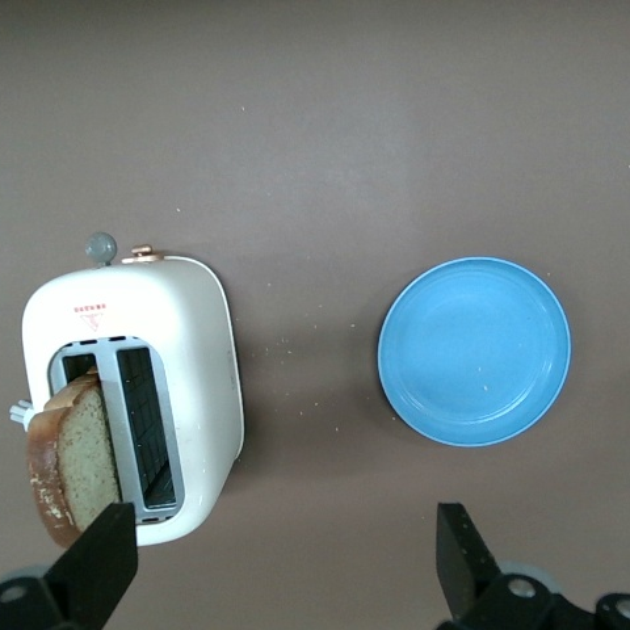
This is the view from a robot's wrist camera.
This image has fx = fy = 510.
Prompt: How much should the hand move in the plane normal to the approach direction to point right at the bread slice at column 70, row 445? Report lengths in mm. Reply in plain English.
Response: Aligning the claw with the bread slice at column 70, row 445 in the end effector's frame takes 156 mm left and 36 mm down.

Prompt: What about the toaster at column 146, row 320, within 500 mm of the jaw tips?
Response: Yep

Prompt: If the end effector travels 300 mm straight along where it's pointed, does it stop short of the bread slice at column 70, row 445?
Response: Nope

